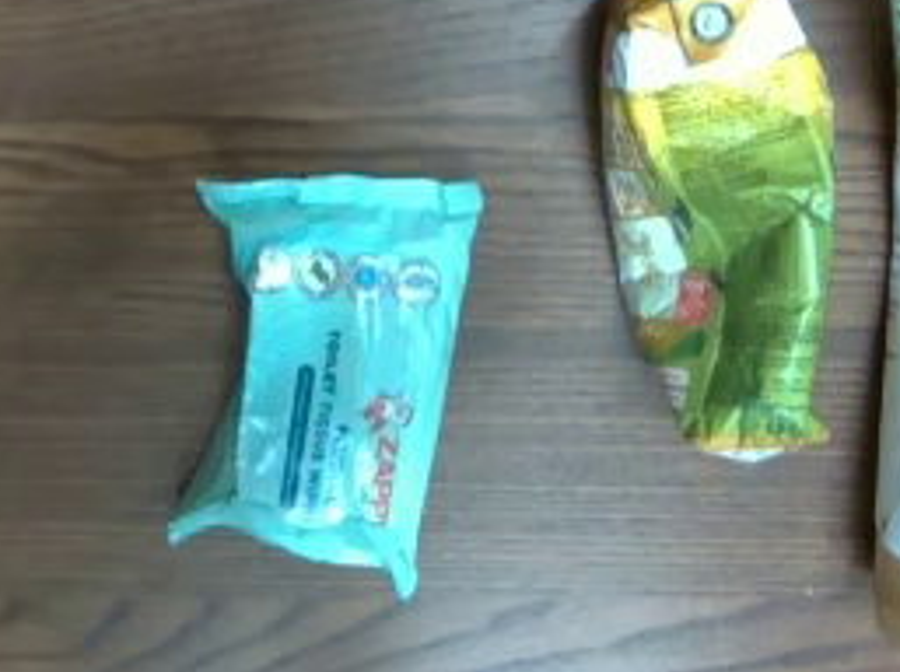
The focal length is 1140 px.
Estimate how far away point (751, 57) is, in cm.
28.9
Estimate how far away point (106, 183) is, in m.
0.366
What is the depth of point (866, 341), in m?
0.353
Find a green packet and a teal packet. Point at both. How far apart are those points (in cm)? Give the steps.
Green packet: at (716, 89), depth ≈ 29.3 cm
Teal packet: at (351, 243), depth ≈ 34.1 cm
Gap in the image plane ≈ 10.0 cm
Depth gap = 34.1 - 29.3 = 4.8 cm
Total distance = √(gap in the image plane² + depth gap²) = √(10.0² + 4.8²) = 11.1 cm
